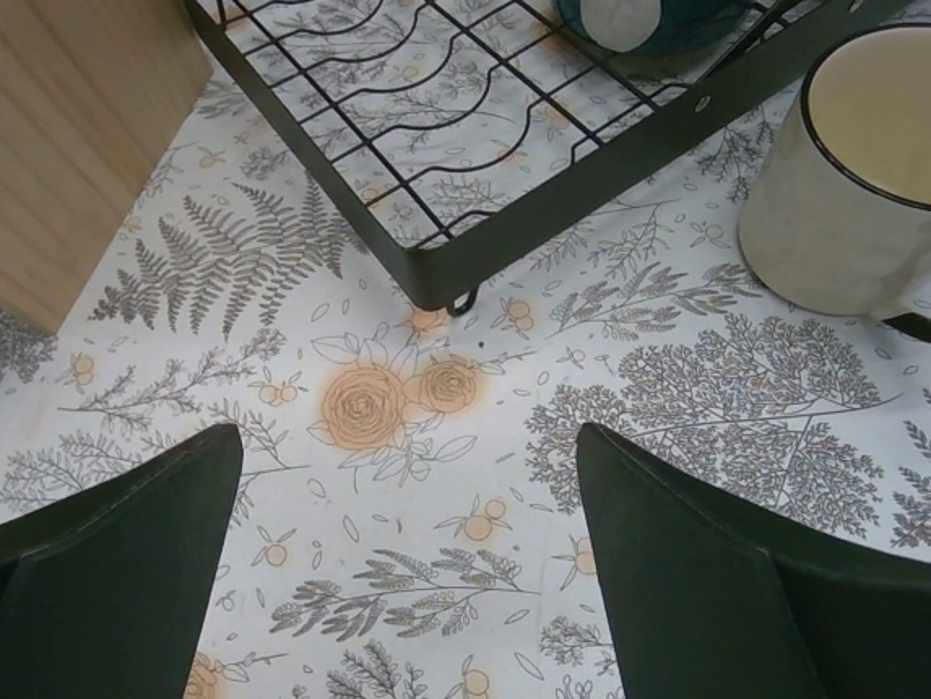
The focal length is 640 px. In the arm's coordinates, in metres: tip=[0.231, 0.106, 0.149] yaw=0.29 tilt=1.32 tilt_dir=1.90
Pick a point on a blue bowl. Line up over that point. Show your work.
Blue bowl: pixel (647, 8)
Going straight down, the gripper lands at: (458, 540)
Offset right in the image ~ 0.105 m
Offset up in the image ~ 0.241 m
Image right, in the arm's axes = (cos(yaw), sin(yaw)) = (cos(0.29), sin(0.29)) = (0.958, 0.286)
Image up, in the arm's axes = (-sin(yaw), cos(yaw)) = (-0.286, 0.958)
Move = offset right * image right + offset up * image up = 0.105 * (0.958, 0.286) + 0.241 * (-0.286, 0.958) = (0.032, 0.261) m
Goal = tip + move = (0.231, 0.106) + (0.032, 0.261) = (0.263, 0.367) m
Distance to move = sqrt(0.032**2 + 0.261**2) = 0.263 m
Lined up before the move (within 0.02 m)? 0.263 >= 0.02, so no
